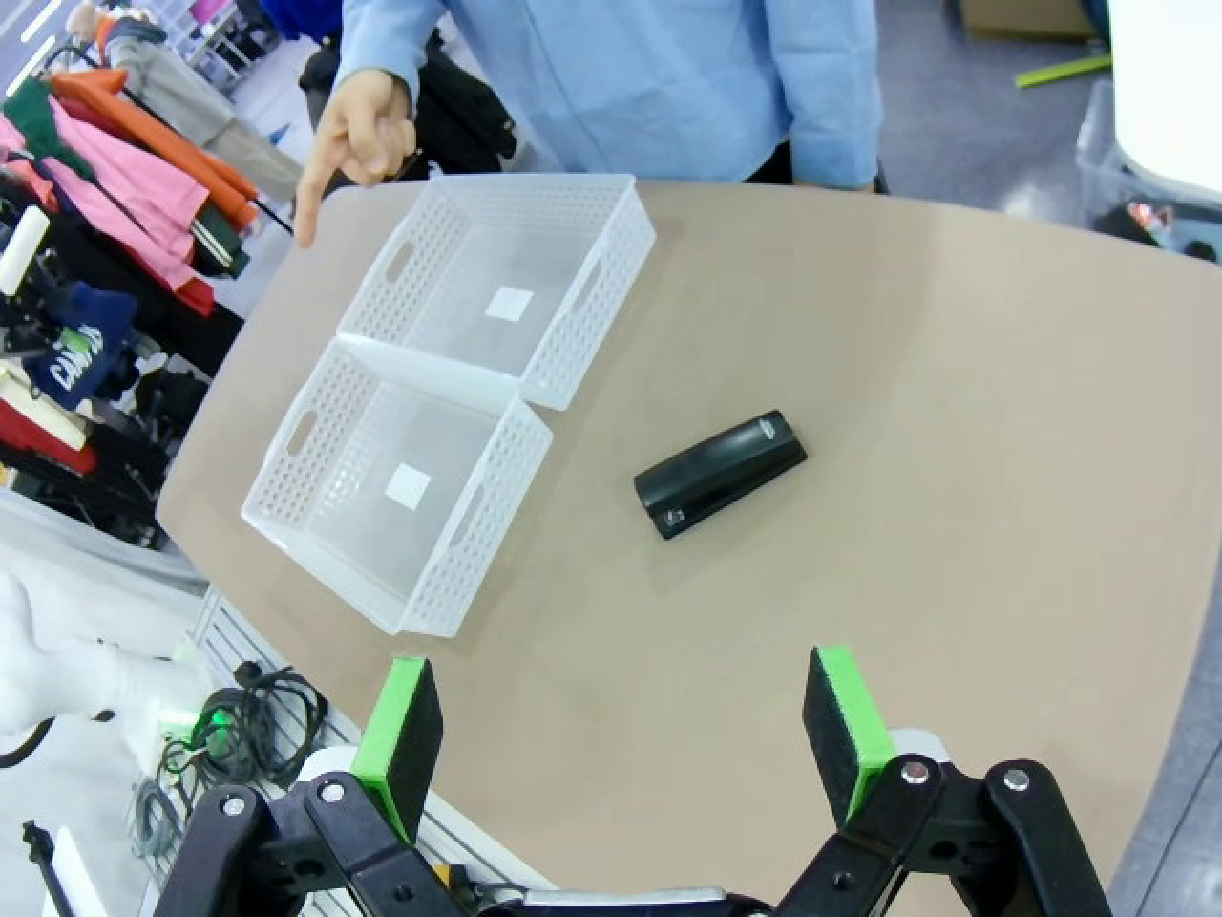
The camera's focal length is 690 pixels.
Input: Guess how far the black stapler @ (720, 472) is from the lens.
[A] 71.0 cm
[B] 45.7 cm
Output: [B]
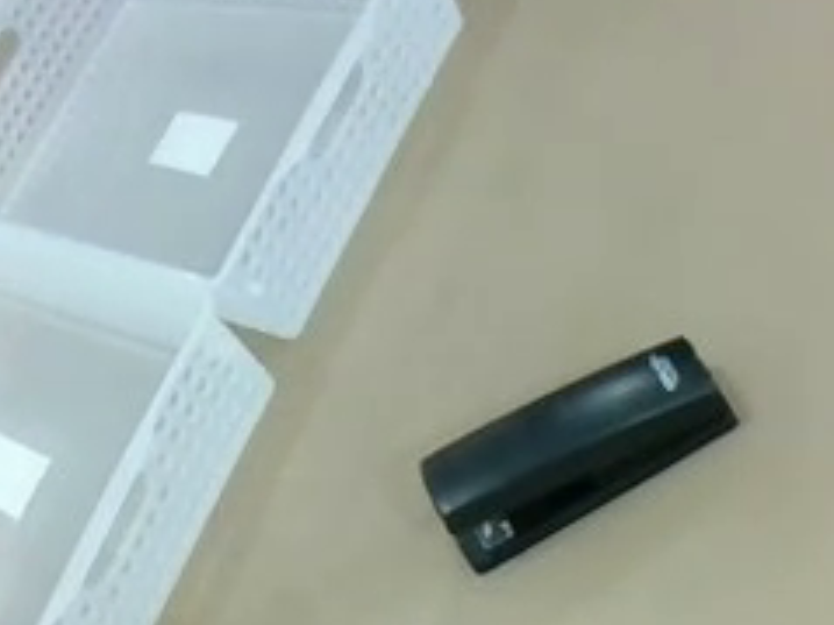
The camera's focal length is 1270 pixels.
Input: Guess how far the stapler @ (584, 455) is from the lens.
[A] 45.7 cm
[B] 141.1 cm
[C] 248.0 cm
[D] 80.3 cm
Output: [A]
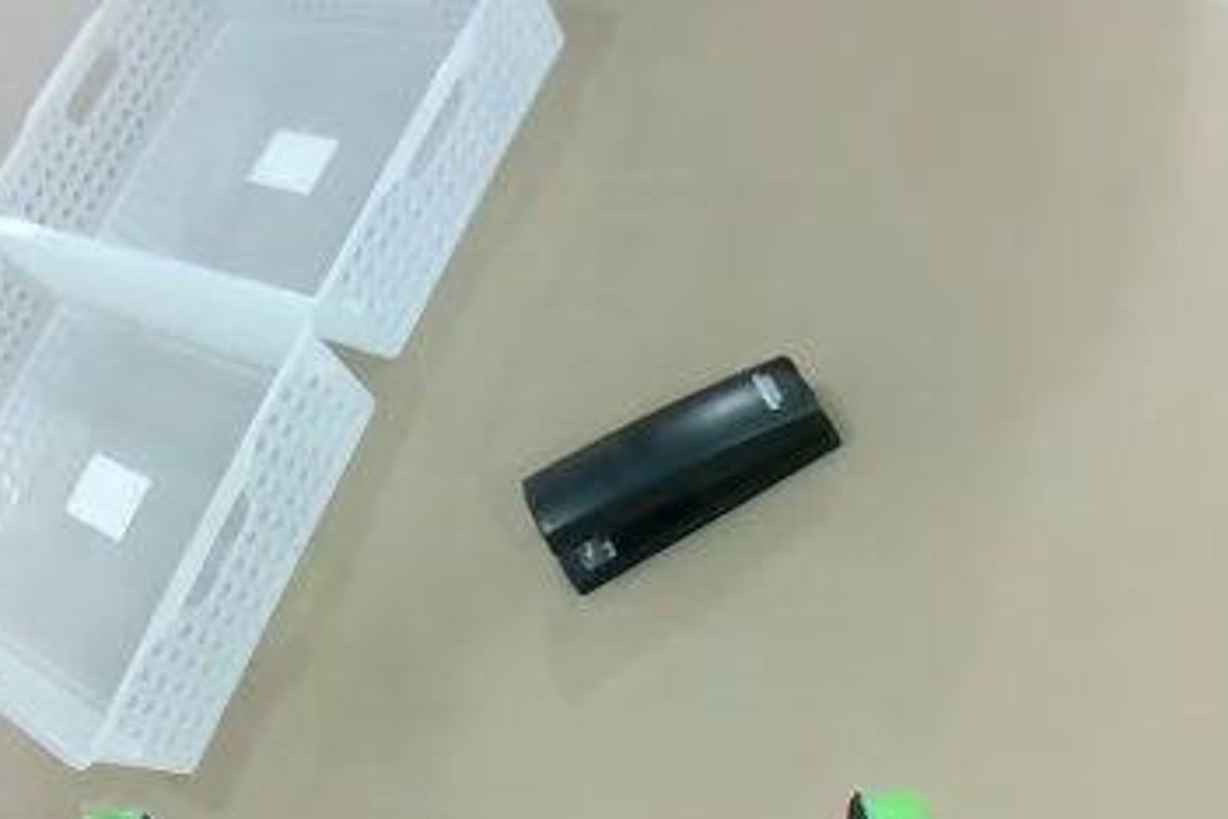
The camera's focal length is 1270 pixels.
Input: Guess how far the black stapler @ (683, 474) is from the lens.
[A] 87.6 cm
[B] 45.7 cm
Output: [B]
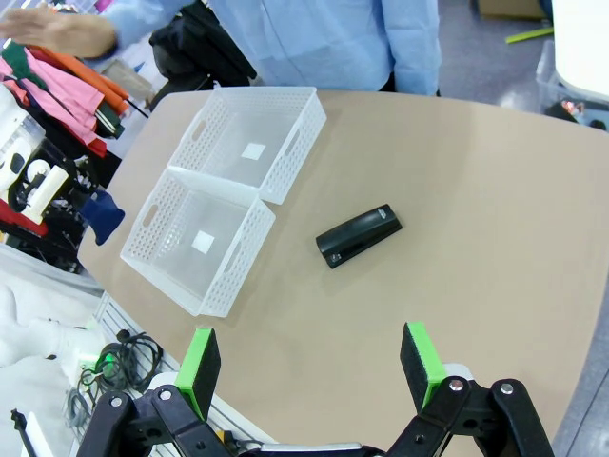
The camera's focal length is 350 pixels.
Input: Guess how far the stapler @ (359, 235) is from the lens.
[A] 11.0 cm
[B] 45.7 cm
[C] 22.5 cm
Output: [B]
